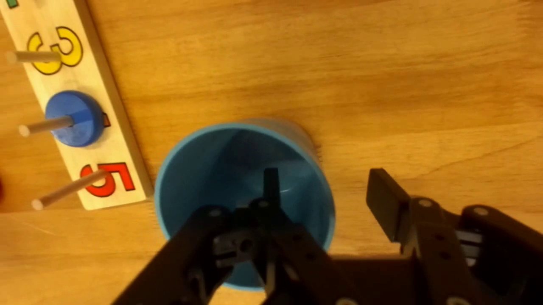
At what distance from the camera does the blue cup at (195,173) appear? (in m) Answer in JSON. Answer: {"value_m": 0.162}
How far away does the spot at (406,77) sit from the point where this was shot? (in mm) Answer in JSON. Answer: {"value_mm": 183}
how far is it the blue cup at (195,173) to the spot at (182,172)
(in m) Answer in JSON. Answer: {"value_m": 0.015}
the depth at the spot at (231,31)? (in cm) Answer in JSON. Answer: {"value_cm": 19.3}
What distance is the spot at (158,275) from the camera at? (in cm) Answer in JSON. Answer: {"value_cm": 8.4}
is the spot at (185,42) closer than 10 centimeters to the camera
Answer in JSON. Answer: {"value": false}
